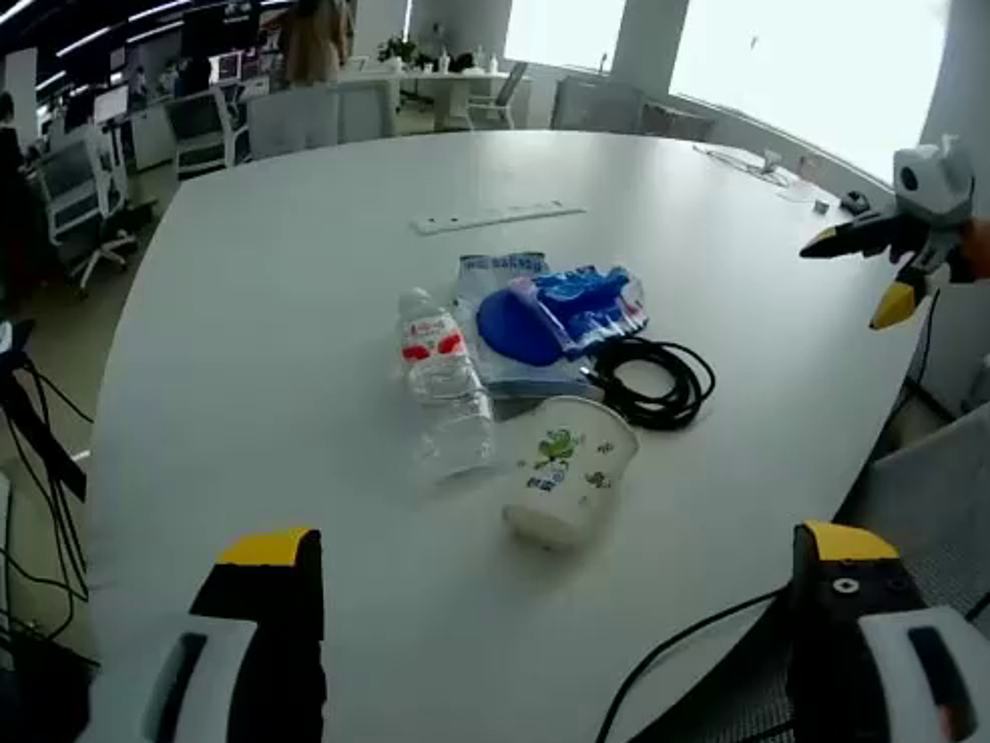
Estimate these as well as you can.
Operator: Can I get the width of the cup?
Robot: 69 mm
